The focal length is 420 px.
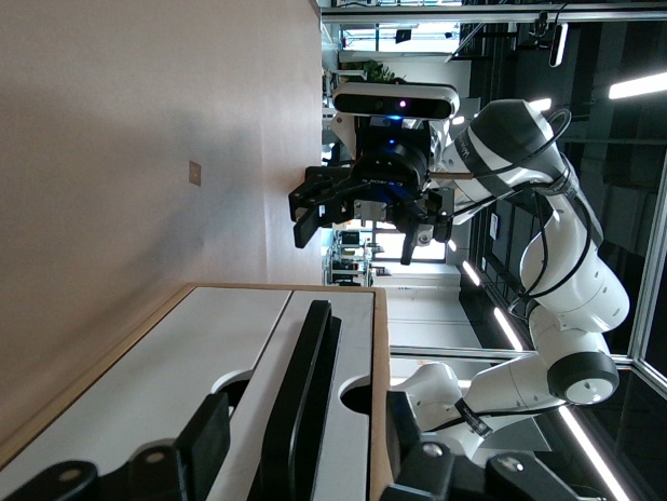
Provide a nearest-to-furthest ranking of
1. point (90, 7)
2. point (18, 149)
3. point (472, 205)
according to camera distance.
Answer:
point (18, 149)
point (90, 7)
point (472, 205)

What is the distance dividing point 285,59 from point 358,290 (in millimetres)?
660

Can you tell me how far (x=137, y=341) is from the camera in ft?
1.116

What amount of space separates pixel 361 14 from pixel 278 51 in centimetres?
70.6

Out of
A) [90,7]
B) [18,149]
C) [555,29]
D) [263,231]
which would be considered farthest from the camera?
[555,29]

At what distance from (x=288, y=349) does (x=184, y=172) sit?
22.5 centimetres

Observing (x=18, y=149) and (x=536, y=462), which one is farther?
(x=18, y=149)

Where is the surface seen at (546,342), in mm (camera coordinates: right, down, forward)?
(348, 151, 676)

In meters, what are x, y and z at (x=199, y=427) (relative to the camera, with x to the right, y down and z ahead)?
(-0.042, 0.056, 0.131)

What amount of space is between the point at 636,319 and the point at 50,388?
5.840 feet

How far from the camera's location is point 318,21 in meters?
1.349

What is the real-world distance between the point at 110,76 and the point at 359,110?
0.649 ft

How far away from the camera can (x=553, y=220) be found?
0.585m

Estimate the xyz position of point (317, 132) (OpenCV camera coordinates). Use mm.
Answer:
(-54, -403, 1430)

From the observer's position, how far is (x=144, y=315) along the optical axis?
0.366 metres

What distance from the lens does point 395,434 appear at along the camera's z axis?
0.417 ft

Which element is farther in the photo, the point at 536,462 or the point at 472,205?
the point at 472,205

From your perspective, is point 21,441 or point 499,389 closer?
point 21,441

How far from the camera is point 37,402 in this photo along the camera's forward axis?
0.812 ft

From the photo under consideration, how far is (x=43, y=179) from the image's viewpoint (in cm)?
24.6

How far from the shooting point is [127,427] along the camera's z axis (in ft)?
0.806

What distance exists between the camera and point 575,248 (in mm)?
572

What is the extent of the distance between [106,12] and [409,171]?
10.35 inches
